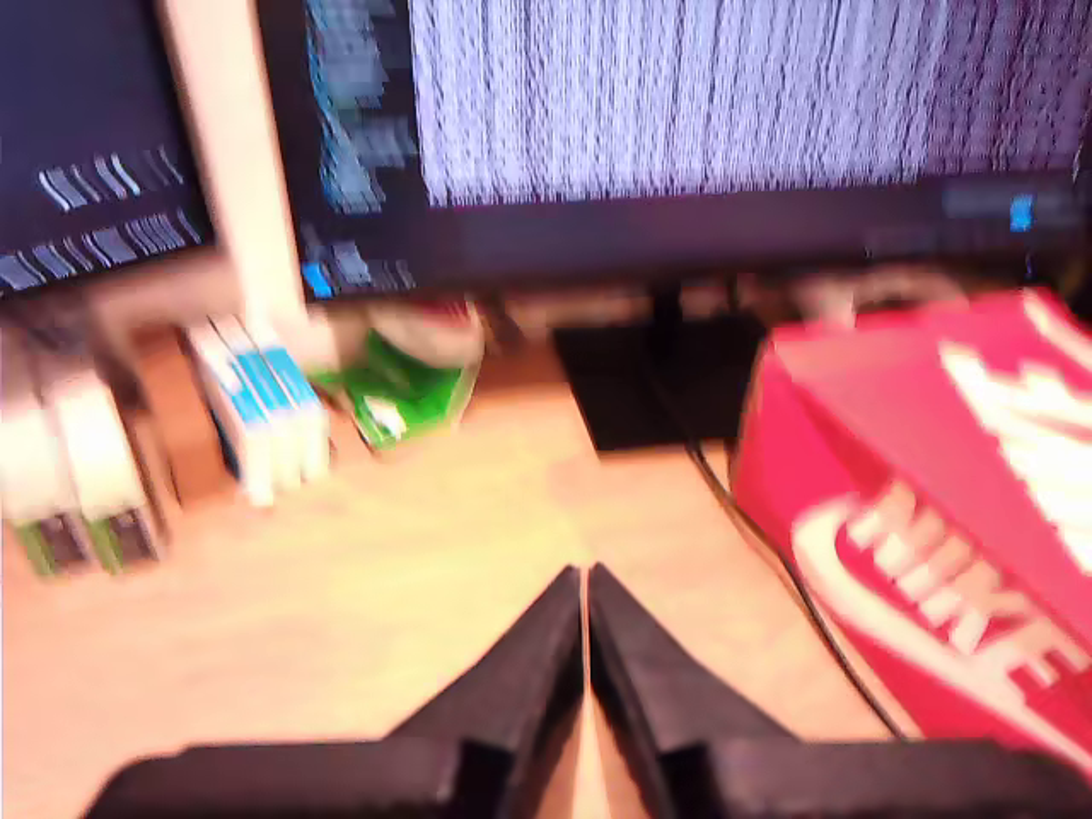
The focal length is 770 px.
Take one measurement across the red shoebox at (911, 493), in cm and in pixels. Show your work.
Actual span ≈ 24.0 cm
Opposite edges: (911, 314), (911, 717)
Span in pixels = 717 - 314 = 403 px
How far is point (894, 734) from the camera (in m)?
0.382
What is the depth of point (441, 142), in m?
0.434
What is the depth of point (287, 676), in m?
0.402
